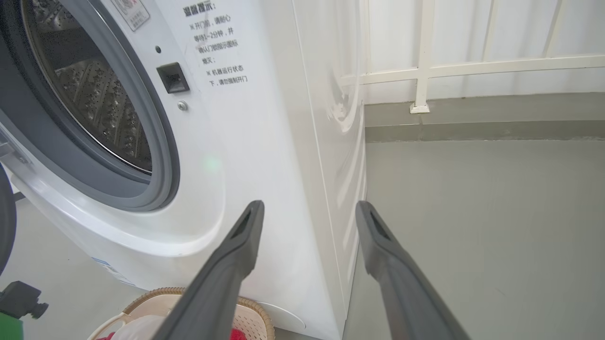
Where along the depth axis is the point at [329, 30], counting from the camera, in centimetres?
23.1 cm
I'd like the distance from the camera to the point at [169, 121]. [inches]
8.4 in
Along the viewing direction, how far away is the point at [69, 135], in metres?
0.382 m
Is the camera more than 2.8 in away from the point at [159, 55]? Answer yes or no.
yes
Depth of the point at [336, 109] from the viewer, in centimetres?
26.7 cm
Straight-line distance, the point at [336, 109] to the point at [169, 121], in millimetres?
174 mm
